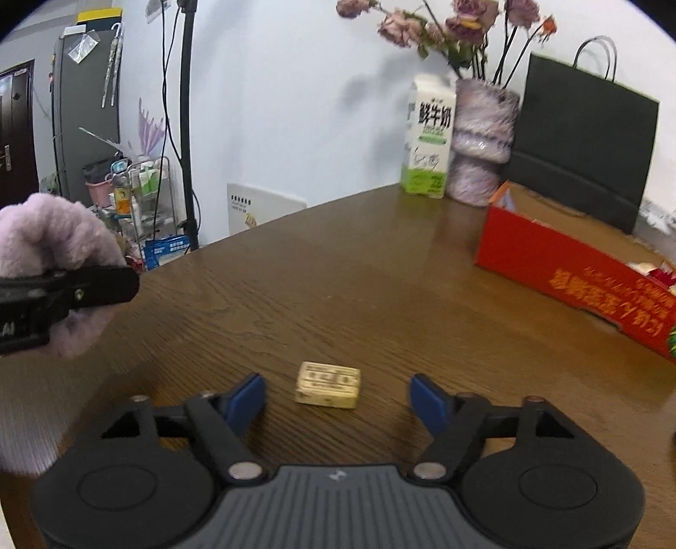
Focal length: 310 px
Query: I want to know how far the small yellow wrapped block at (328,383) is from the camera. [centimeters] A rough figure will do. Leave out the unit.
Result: 16
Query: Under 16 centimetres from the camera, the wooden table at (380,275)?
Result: No.
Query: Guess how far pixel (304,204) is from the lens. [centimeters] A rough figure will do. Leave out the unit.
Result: 93
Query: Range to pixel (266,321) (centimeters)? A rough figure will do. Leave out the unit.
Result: 22
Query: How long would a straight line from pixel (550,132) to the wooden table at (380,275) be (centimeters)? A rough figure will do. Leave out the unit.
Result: 42
